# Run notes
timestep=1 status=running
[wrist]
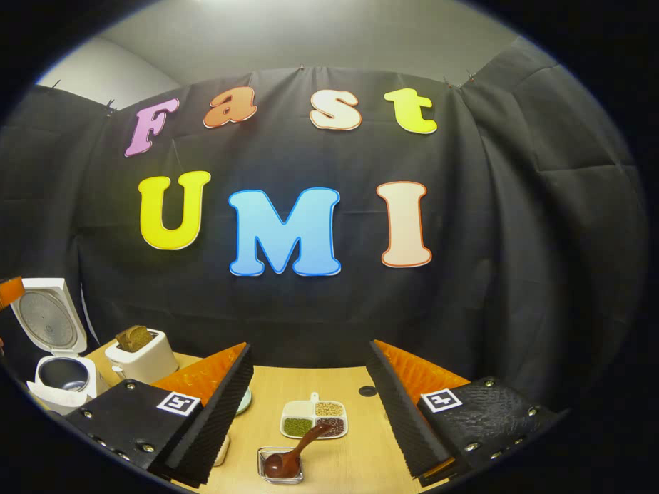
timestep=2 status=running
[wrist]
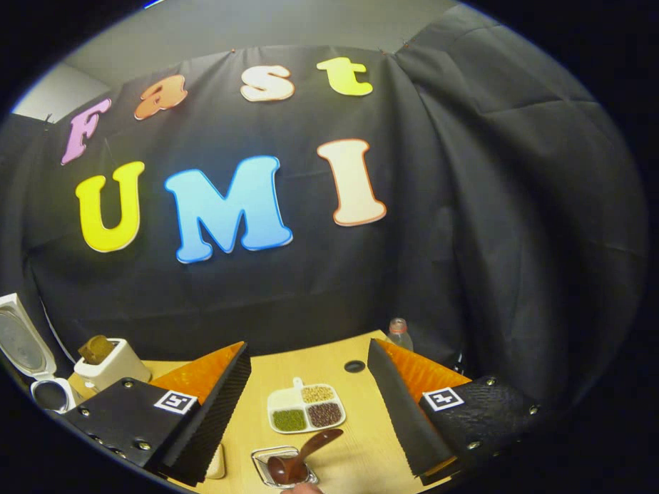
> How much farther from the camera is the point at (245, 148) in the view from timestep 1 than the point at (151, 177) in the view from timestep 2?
16.4 cm.
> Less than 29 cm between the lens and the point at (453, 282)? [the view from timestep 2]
No.
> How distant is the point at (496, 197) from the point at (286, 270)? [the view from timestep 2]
About 65.8 cm.
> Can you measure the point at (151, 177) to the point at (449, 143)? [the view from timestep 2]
About 94.8 cm.
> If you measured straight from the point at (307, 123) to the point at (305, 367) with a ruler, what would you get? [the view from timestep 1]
About 91.7 cm.
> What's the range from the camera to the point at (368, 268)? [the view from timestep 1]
About 65.3 cm.
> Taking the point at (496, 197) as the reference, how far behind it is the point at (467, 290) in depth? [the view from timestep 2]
About 9.8 cm.
